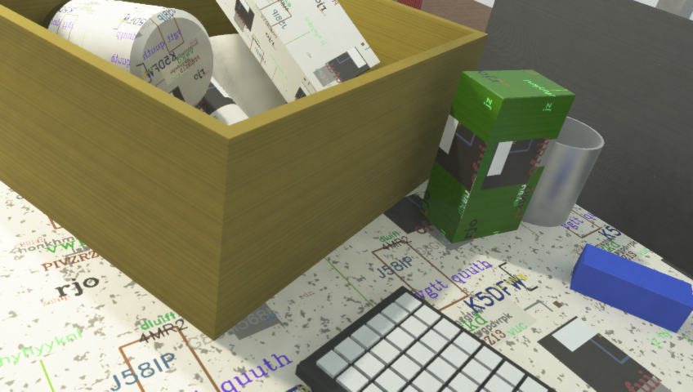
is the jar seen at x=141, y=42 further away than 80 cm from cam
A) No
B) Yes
A
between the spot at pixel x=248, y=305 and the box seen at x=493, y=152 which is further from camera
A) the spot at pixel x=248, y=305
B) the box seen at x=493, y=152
B
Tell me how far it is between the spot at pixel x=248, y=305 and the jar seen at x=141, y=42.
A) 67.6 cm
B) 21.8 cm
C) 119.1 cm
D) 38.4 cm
B
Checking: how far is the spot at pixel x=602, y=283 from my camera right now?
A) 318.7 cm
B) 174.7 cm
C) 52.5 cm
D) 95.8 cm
C
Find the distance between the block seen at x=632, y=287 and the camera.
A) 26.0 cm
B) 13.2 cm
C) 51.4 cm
C
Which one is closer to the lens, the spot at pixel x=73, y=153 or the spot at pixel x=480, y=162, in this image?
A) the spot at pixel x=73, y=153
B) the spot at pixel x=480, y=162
A
